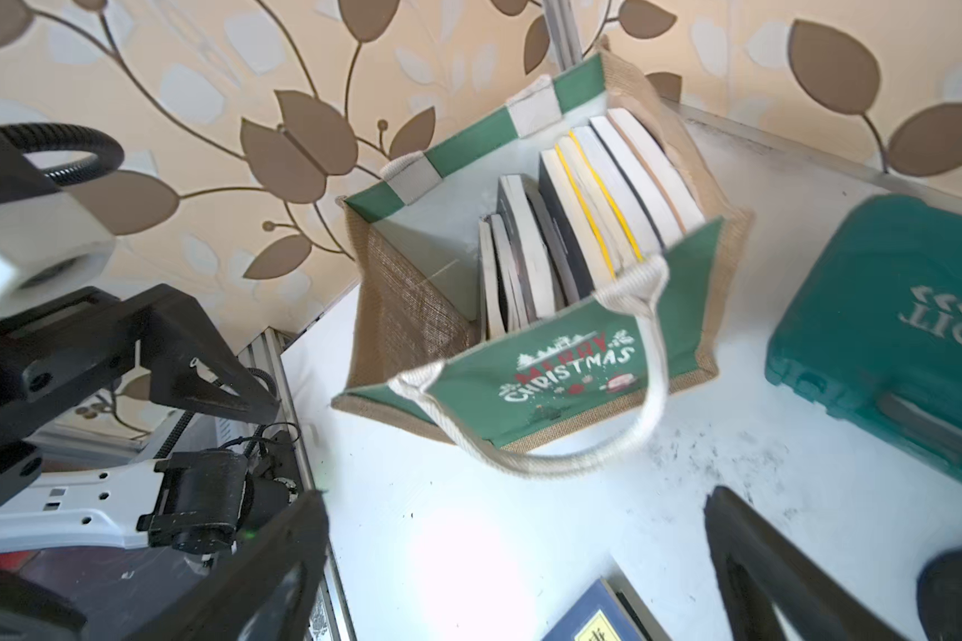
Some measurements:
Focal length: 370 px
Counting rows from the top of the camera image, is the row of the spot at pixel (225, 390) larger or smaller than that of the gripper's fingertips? smaller
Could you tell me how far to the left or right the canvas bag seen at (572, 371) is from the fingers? 4.6 centimetres to the right
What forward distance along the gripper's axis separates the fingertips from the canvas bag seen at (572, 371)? around 16.3 centimetres
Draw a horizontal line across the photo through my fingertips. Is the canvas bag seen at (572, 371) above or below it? above
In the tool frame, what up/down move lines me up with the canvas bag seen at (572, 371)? 8.0 centimetres down
